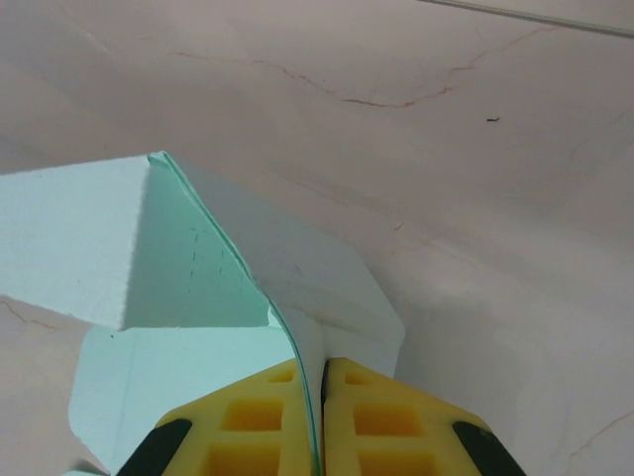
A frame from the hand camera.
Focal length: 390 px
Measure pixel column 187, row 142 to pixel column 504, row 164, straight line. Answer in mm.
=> About 190 millimeters
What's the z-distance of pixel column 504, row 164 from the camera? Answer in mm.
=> About 187 millimeters
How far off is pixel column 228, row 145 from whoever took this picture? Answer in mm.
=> About 244 millimeters
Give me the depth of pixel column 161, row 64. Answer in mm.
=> About 277 millimeters
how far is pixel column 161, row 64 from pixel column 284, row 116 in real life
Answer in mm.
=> About 113 millimeters
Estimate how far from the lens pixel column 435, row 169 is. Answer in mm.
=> About 198 millimeters
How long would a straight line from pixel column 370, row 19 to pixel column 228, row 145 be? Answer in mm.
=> About 113 millimeters
